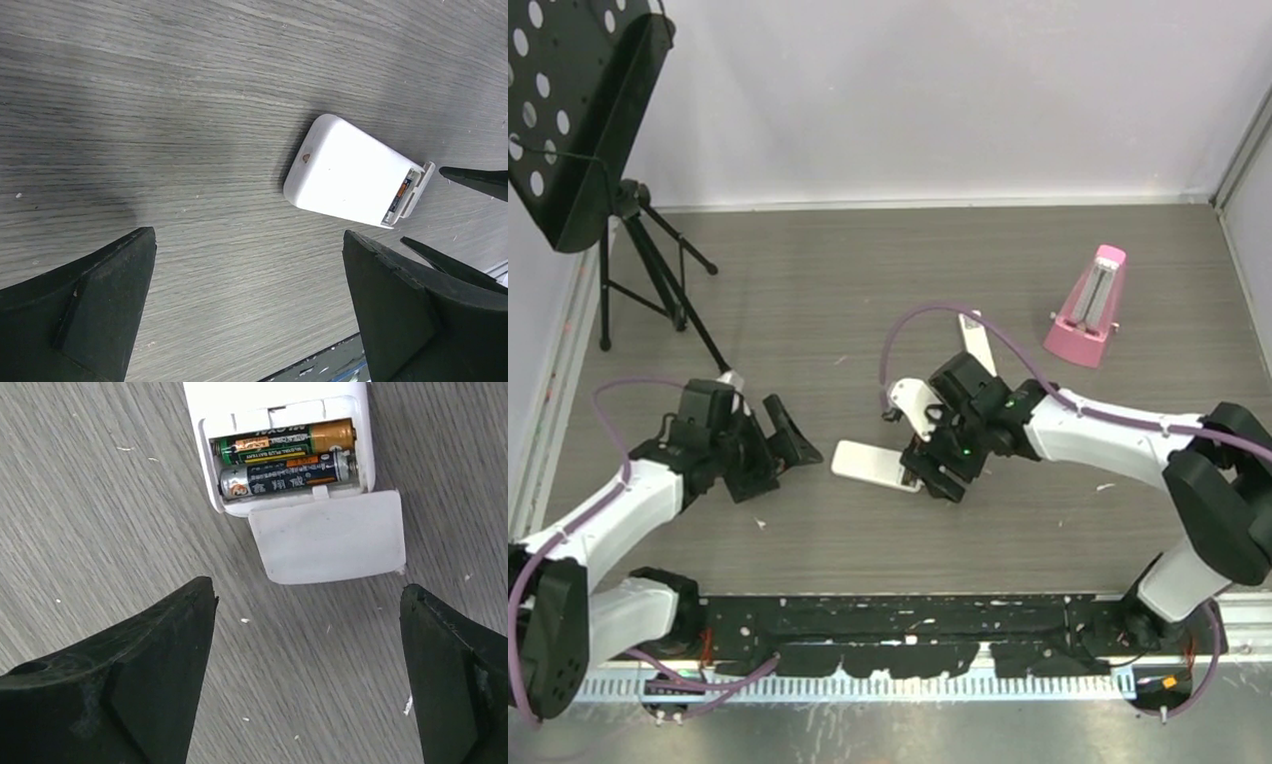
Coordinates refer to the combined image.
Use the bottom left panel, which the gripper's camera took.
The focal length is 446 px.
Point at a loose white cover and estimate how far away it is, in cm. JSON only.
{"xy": [329, 539], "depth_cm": 14.9}
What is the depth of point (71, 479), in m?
0.164
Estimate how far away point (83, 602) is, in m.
0.181
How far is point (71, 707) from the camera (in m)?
0.061
